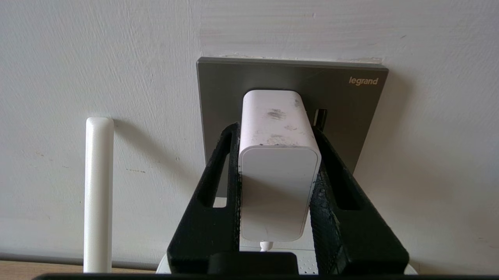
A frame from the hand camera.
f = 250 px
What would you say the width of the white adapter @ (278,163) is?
30 mm
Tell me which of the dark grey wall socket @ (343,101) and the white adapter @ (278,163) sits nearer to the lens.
the white adapter
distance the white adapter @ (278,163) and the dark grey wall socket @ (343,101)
55 mm
